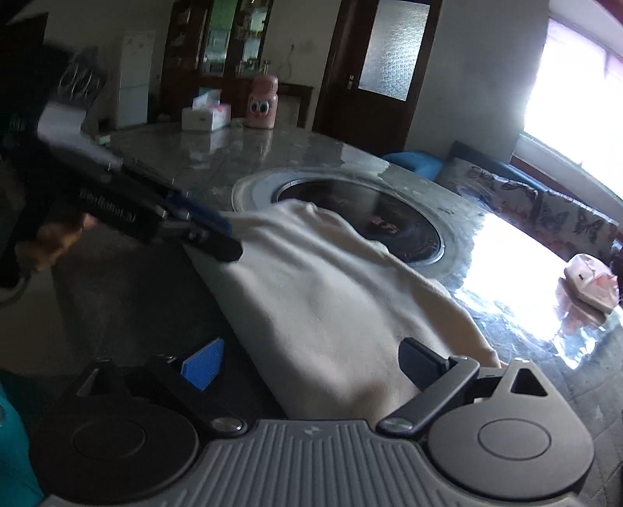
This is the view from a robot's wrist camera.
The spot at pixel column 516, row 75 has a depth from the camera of 124.2 centimeters.
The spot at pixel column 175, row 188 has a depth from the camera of 20.1 centimeters.
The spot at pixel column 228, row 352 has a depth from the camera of 16.7 centimeters.
